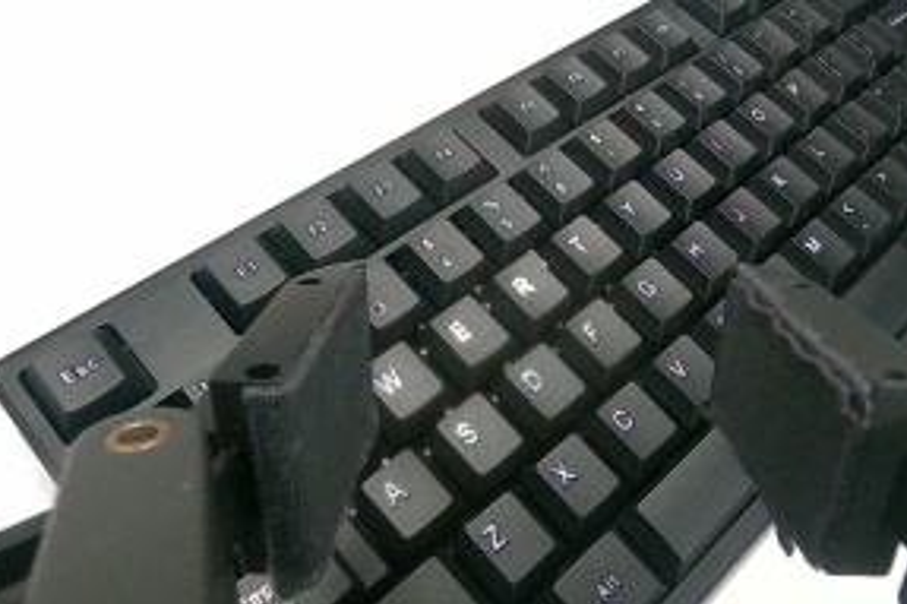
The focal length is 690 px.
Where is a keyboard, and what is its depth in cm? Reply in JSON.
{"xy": [842, 140], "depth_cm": 19.7}
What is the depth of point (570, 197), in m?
0.168
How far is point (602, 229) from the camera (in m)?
0.173
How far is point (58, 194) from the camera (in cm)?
17.3
